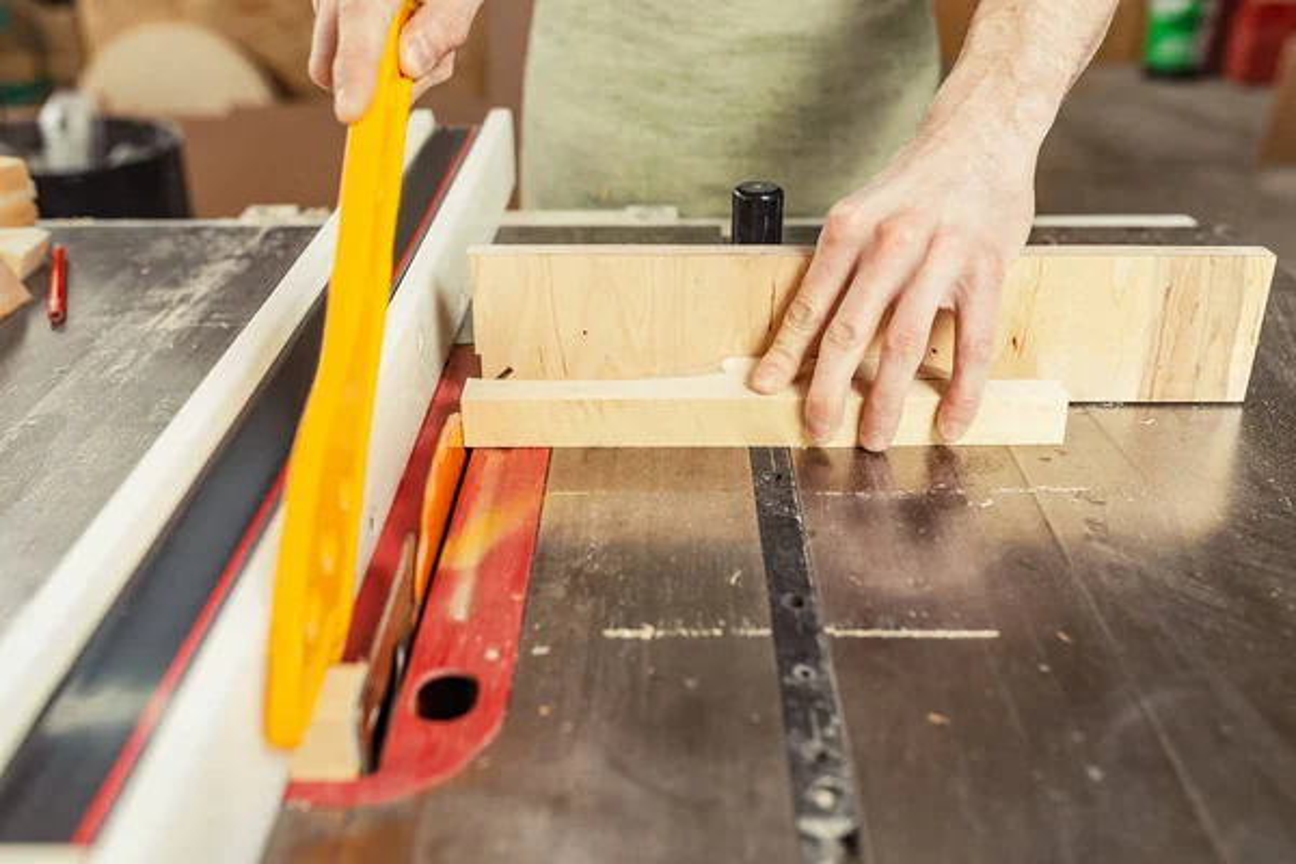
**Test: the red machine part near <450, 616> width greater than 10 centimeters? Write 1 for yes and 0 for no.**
0

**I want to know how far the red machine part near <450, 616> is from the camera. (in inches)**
37 inches

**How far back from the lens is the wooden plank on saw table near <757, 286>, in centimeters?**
109 centimeters

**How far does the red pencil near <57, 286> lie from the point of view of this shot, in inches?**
50 inches

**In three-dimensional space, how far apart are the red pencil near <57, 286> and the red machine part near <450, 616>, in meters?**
0.52 meters

